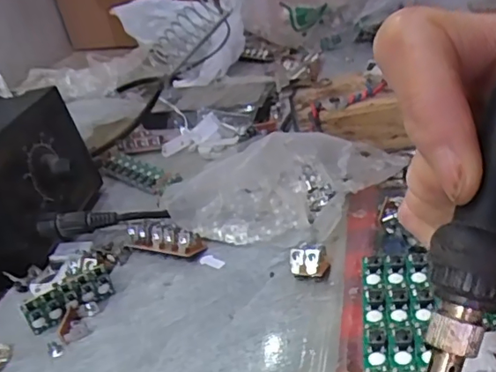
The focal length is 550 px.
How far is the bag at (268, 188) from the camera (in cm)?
35.3
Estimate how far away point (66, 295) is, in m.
0.295
